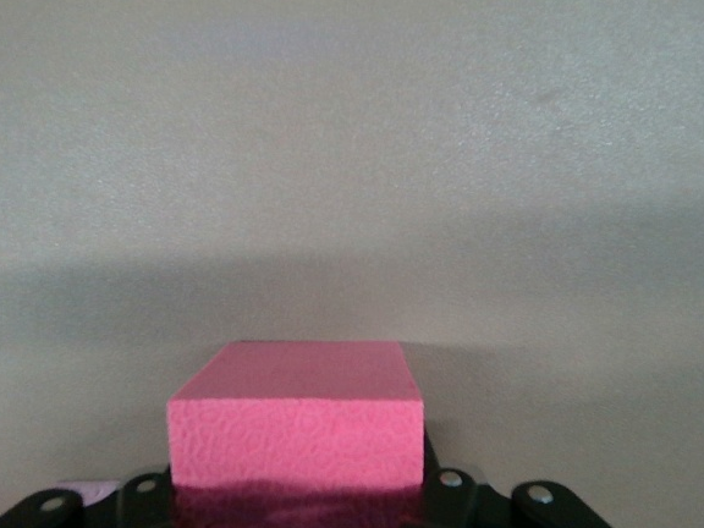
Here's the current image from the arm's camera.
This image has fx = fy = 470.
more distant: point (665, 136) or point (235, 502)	Point (665, 136).
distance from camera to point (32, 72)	16 centimetres.
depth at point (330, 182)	16 centimetres.
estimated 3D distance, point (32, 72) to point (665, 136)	21 centimetres.
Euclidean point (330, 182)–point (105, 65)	9 centimetres.
